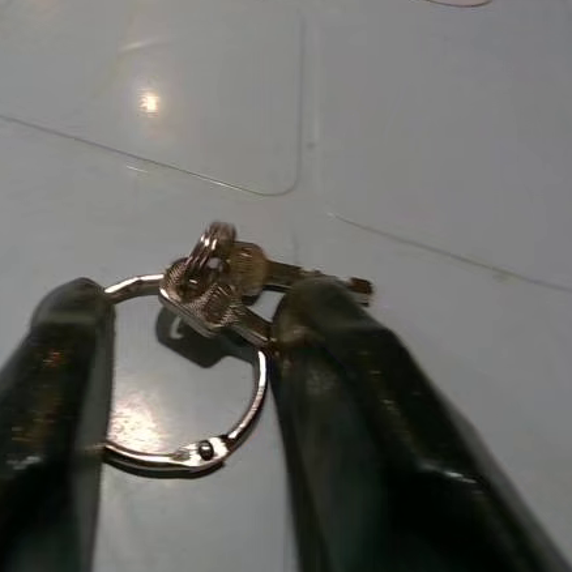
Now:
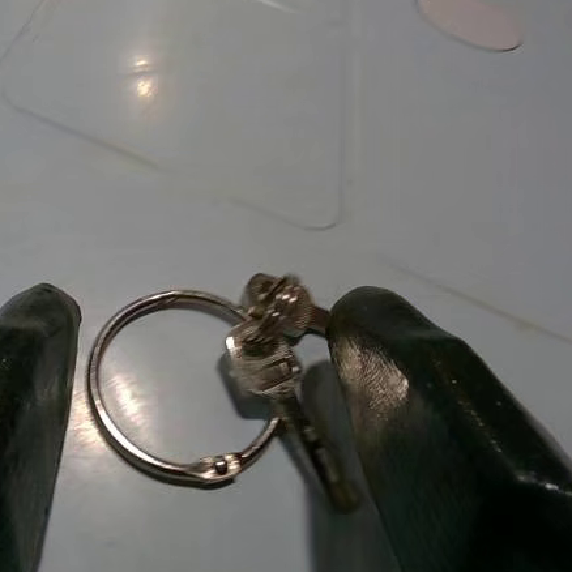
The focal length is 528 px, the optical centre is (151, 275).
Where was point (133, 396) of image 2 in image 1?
hidden
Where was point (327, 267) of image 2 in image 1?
[288, 232]
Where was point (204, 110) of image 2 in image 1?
[160, 89]
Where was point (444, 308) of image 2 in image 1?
[419, 266]
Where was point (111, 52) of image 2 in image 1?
[66, 43]
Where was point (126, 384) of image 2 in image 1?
hidden
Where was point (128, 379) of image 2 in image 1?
hidden
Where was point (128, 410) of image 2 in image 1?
hidden
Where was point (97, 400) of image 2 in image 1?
hidden
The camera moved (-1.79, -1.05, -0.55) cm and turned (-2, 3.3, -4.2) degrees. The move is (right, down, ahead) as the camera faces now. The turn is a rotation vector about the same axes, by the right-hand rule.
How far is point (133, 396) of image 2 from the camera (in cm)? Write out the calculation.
In image 1: hidden, so can't triangulate
Depth by eye ≈ 10.6 cm
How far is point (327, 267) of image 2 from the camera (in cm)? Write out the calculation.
In image 1: (288, 232)
Lens distortion: small
With the camera's turn undone = (288, 232) rotated by (2, -3.3, 4.2) degrees = (260, 223)
Disparity in x = 260 - 327 = -67 px
Pixels from centre = 260 - 151 = 109 px
Depth = (focal length × move right - pixels from centre × move ahead) / disparity = (528 × (-1.79) - 109 × (-0.55)) / (-67) = (-945.12 - (-59.95)) / (-67) = -885.17 / (-67) = 13.2 cm
